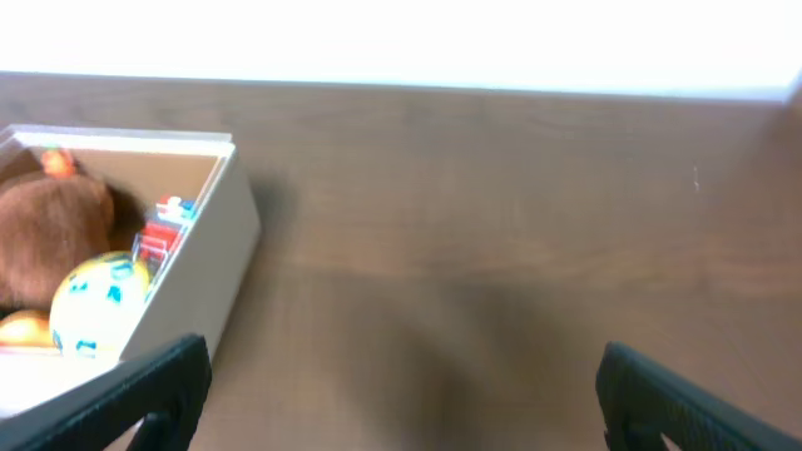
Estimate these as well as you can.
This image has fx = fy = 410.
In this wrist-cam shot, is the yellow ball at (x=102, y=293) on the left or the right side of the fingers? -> Left.
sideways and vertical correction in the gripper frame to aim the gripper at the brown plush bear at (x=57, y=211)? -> 9.7 inches left and 1.6 inches down.
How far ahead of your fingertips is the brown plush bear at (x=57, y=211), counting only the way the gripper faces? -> ~7.6 inches.
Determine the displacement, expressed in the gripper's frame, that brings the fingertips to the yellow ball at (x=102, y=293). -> 6.8 inches left, 2.5 inches down and 4.9 inches forward.
